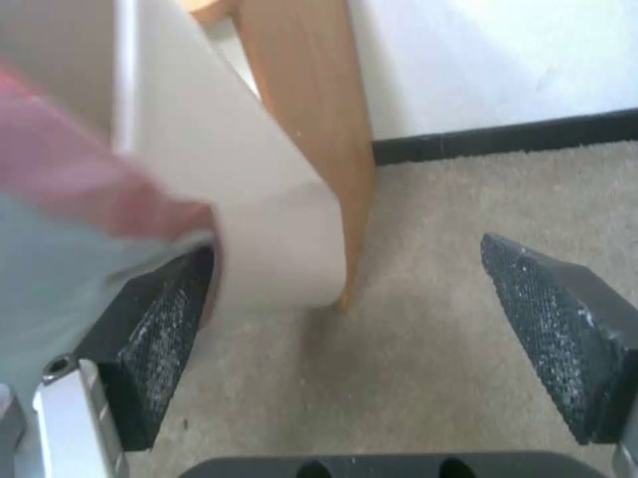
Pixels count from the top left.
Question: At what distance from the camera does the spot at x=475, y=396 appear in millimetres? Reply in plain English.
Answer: The distance from the camera to the spot at x=475, y=396 is 490 mm.

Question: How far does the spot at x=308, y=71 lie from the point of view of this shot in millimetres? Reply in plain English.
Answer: The distance from the camera to the spot at x=308, y=71 comes out to 471 mm.

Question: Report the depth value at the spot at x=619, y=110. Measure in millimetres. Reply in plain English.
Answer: The spot at x=619, y=110 lies at roughly 602 mm from the camera.

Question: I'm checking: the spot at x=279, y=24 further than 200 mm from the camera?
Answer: Yes

